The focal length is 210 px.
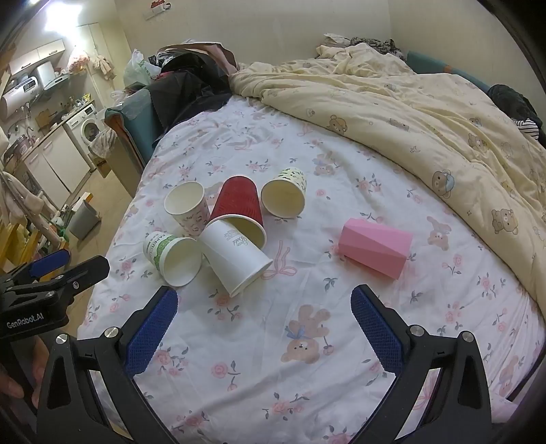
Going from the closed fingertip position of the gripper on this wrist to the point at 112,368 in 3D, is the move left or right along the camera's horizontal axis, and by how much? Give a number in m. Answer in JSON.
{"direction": "left", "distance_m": 0.053}

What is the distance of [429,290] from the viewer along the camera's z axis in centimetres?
21.2

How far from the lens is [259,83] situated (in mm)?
671

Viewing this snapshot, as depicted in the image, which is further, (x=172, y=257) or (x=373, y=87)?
(x=373, y=87)

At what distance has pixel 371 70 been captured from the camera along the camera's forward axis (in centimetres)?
71.7

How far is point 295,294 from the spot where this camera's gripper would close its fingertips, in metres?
0.148

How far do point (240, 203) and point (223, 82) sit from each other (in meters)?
1.027

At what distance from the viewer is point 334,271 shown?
0.899 ft

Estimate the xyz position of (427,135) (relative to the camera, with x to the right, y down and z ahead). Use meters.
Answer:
(0.374, -0.211, 0.339)

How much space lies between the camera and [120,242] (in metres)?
0.343

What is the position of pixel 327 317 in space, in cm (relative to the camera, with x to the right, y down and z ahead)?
(7.7, 11.1, 23.4)

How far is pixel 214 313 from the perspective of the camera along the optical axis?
264 mm

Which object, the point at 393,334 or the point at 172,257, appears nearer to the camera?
the point at 393,334

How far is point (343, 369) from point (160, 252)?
0.894ft

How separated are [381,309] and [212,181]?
41.7 centimetres

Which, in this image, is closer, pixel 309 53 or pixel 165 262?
pixel 165 262

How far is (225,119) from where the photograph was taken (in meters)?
0.640

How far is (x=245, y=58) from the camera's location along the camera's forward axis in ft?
3.462

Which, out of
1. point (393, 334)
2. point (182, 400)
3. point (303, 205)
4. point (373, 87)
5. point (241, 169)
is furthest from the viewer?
point (373, 87)

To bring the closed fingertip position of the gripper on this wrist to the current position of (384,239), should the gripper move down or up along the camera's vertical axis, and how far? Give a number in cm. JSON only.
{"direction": "up", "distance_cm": 2.2}

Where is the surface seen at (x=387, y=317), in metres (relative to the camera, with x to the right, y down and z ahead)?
(0.054, 0.039, 0.075)

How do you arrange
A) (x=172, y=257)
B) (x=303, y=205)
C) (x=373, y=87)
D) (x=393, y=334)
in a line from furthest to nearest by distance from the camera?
(x=373, y=87) > (x=303, y=205) > (x=172, y=257) > (x=393, y=334)

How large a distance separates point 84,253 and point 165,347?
1.427m

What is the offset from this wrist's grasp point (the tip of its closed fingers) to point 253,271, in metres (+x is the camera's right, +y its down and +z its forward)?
(-0.013, 0.011, 0.097)

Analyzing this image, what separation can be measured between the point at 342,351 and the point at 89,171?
120.92 inches

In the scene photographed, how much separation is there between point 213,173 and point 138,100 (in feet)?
1.269

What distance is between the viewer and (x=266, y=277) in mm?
287
